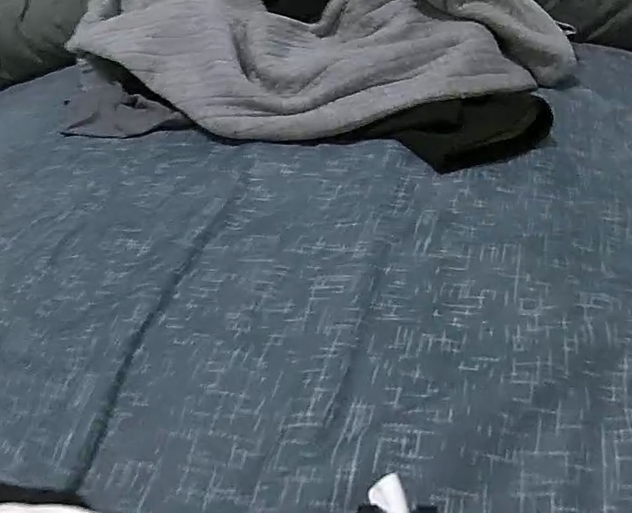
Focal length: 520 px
distance camera the crumpled grey garment @ x=312, y=43
I need it in cm. Reply in plain English.
Its depth is about 43.9 cm.

Give the depth of pixel x=275, y=198 relative to the camera. I need it in cm. Reply in plain English.
Maybe 33.8 cm.

Find the distance between pixel x=182, y=443 and the camera. I need it in cm. Reply in plain English.
The camera is 20.8 cm from pixel x=182, y=443.

Now determine: pixel x=269, y=268 or pixel x=147, y=214, which is farther from the camera? Reply in plain English.
Pixel x=147, y=214 is more distant.

Give the depth of pixel x=179, y=216 relative to the camera. I need it in cm. Reply in plain English.
Its depth is about 33.7 cm.

